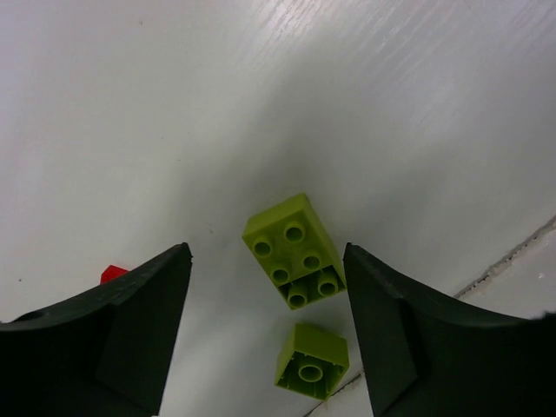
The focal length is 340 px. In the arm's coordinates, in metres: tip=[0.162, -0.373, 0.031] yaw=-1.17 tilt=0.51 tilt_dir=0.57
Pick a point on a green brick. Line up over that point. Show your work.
Green brick: at (287, 236)
Going straight down, the gripper lands at: (266, 248)
Error right in the picture ~ 0.009 m
Error up in the picture ~ 0.006 m
Picture right, in the arm's axes = (cos(yaw), sin(yaw)) = (cos(-1.17), sin(-1.17)) = (0.390, -0.921)
Picture up, in the arm's axes = (-sin(yaw), cos(yaw)) = (0.921, 0.390)
Move = error right * picture right + error up * picture up = 0.009 * (0.390, -0.921) + 0.006 * (0.921, 0.390) = (0.009, -0.006) m
Goal = tip + move = (0.162, -0.373) + (0.009, -0.006) = (0.171, -0.379) m
Length of the move = sqrt(0.009**2 + (-0.006)**2) = 0.011 m
Lined up to begin with (within 0.02 m)? 0.011 < 0.02, so yes
